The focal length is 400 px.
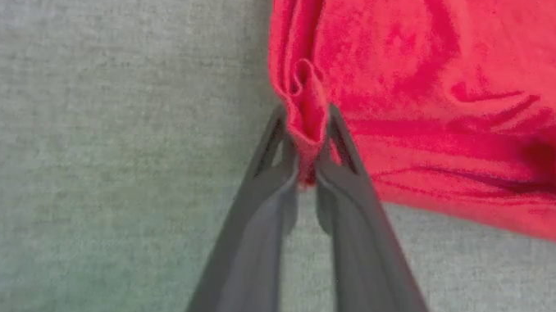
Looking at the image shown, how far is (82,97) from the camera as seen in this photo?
0.349 feet

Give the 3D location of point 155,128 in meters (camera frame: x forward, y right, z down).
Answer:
(0.111, -0.033, -0.008)

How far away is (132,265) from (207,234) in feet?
0.066

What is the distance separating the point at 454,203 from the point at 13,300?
13.1 centimetres

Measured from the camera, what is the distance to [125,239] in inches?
4.38

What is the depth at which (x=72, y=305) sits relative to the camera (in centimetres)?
10.9

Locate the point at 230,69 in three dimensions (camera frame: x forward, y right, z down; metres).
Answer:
(0.116, -0.014, -0.025)

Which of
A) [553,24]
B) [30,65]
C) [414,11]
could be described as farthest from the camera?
[553,24]

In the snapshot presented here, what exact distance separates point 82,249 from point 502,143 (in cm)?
13.8

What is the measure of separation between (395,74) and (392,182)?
0.035 meters

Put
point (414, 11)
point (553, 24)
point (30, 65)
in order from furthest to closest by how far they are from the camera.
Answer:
1. point (553, 24)
2. point (414, 11)
3. point (30, 65)

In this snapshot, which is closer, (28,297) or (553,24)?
(28,297)

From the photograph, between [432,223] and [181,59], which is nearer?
[181,59]

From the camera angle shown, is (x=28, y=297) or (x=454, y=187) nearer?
(x=28, y=297)

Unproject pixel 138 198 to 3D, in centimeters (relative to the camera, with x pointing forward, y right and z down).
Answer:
(11.1, -3.7, 1.1)

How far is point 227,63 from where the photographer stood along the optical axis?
4.54 inches

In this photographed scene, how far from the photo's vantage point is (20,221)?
0.105m

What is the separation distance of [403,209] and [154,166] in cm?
8.3

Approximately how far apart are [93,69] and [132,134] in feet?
0.066

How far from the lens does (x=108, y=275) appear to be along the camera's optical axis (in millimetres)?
111

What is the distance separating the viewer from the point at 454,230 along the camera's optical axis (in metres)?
0.148

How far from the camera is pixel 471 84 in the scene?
0.137 meters

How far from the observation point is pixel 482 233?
0.151m
